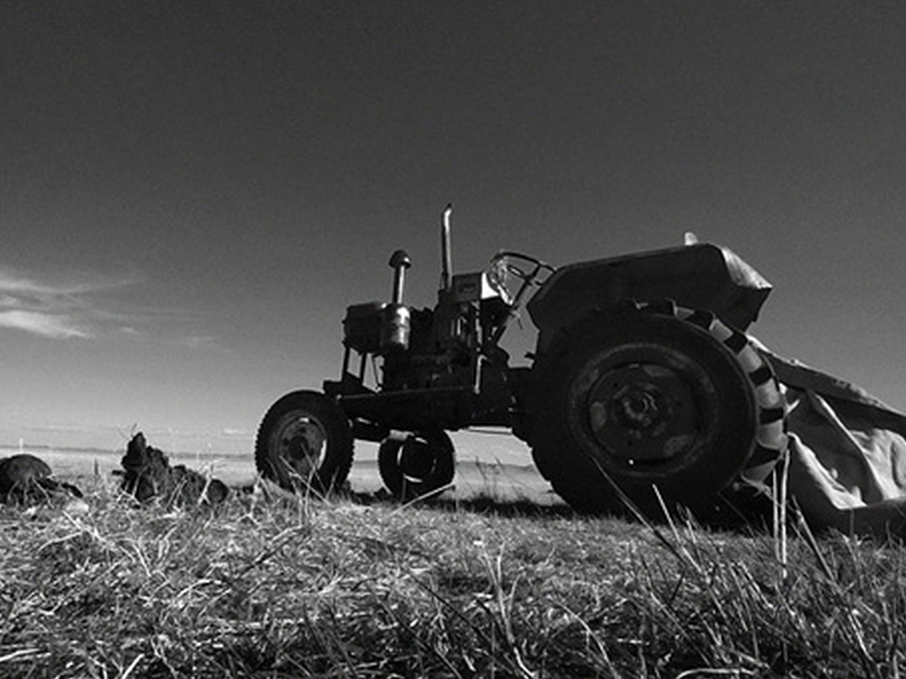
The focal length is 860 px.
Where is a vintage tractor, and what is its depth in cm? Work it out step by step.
Pixel: (581, 388)
Edge pixels: (268, 412), (770, 368)
Size in the image = sqrt((770 - 268)^2 + (412 - 368)^2) = 504 px
Actual size: about 251.8 cm
Distance from the camera = focal length * actual size / size in the image = 860 * 251.8 / 504 = 429.7 cm
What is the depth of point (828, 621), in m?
1.65
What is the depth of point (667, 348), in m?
3.77
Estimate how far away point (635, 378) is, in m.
3.80
